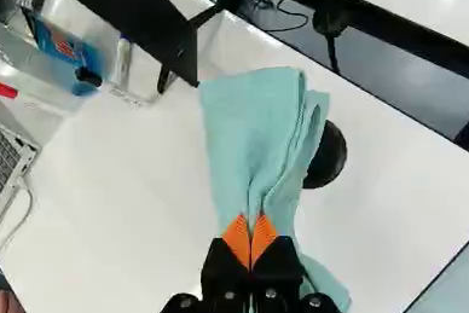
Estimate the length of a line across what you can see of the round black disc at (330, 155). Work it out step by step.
True size ≈ 7.3 cm
Opposite edges: (318, 187), (340, 130)
Size in the image = √((340 − 318)² + (187 − 130)²) = 61 px
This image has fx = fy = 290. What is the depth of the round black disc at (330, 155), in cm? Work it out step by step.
Distance = focal length × true size / size in the image = 290 × 7.3 / 61 = 34.7 cm
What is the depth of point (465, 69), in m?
0.324
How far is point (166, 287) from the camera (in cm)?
40.4
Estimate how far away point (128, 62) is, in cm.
47.6
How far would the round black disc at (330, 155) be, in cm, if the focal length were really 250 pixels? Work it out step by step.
Distance = focal length × true size / size in the image = 250 × 7.3 / 61 = 29.9 cm
